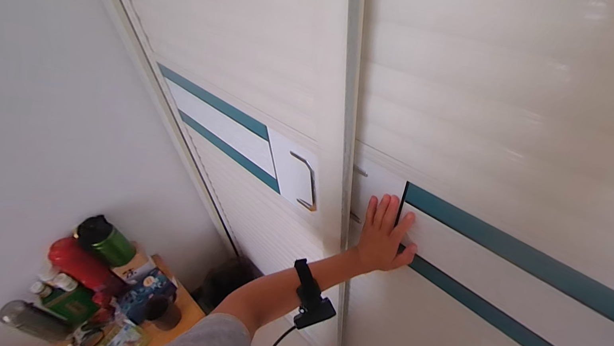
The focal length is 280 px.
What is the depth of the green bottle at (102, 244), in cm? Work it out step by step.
Edge pixels: (83, 220), (127, 263)
Real span: about 21.1 cm
Apparent span = sqrt((127 - 83)^2 + (263 - 220)^2) = 62 px
Depth = focal length * real span / apparent span = 280 * 21.1 / 62 = 95.3 cm
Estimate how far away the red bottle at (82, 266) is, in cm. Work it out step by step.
Edge pixels: (54, 242), (117, 296)
Real span: about 28.1 cm
Apparent span = sqrt((117 - 54)^2 + (296 - 242)^2) = 83 px
Depth = focal length * real span / apparent span = 280 * 28.1 / 83 = 94.8 cm
